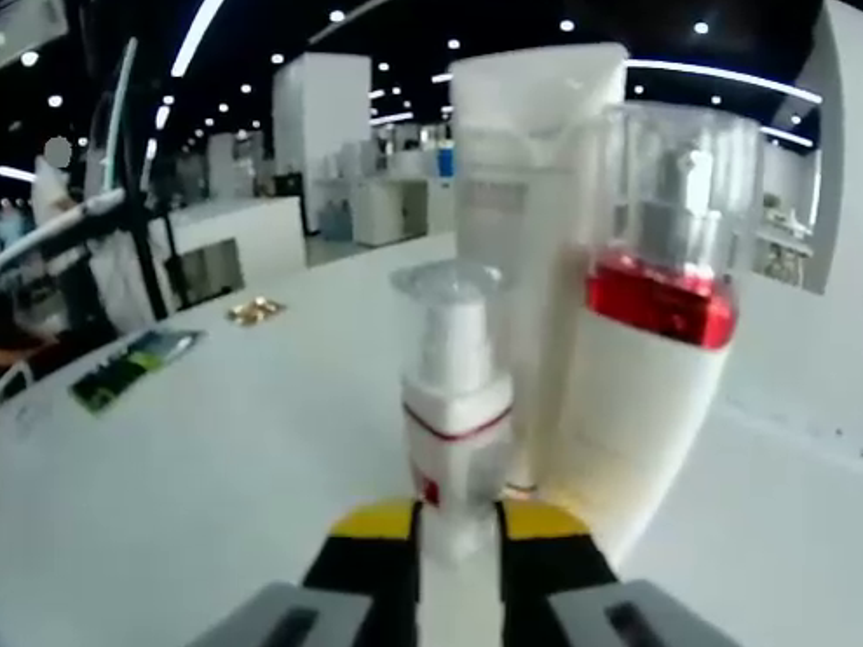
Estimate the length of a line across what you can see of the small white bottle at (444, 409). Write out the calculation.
Physical size: about 3.1 cm
Opposite edges: (405, 413), (511, 405)
Apparent size = sqrt((511 - 405)^2 + (413 - 405)^2) = 106 px
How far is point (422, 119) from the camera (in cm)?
492.0
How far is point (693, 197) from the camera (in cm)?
6.3
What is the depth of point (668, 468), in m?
0.082
